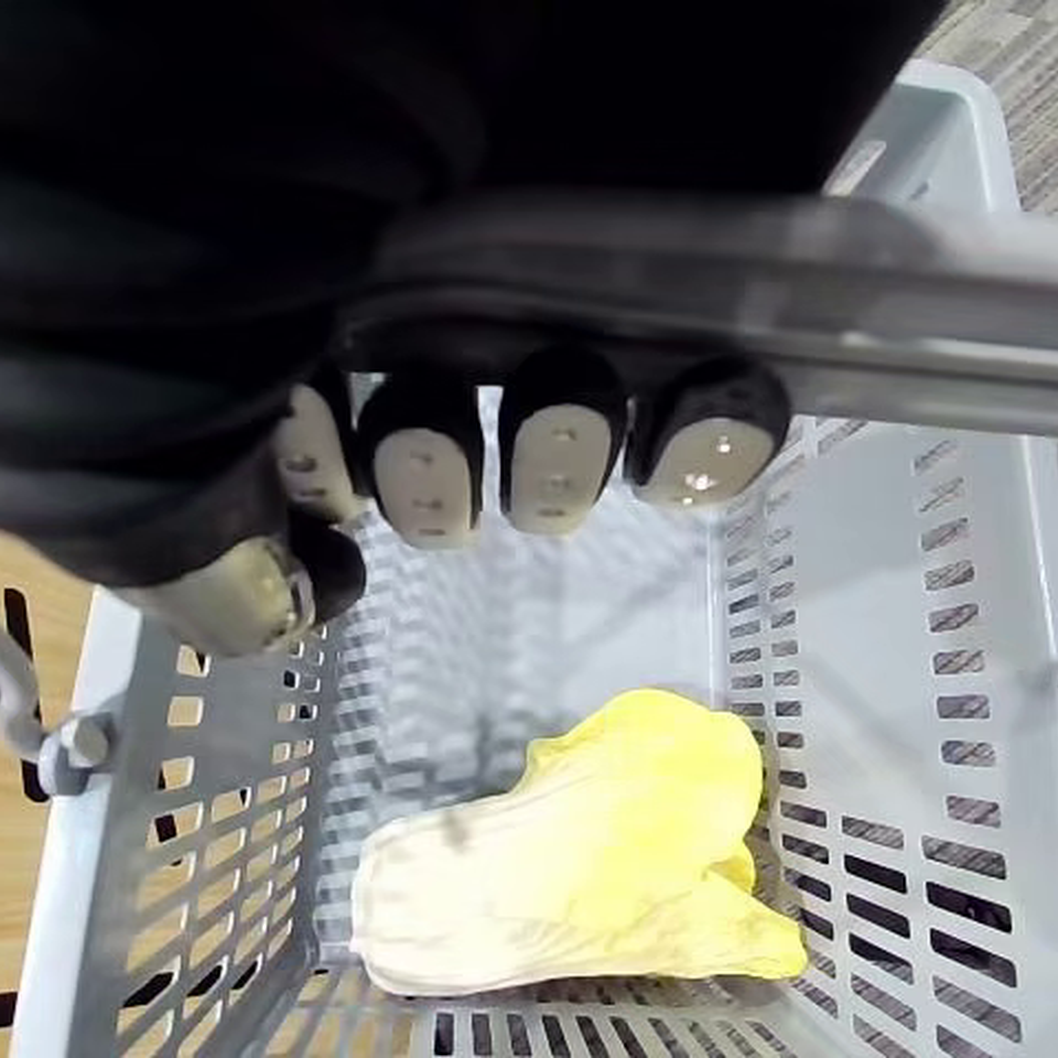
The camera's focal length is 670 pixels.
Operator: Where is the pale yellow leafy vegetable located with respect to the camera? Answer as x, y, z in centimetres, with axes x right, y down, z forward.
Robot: (6.9, 12.6, 27.5)
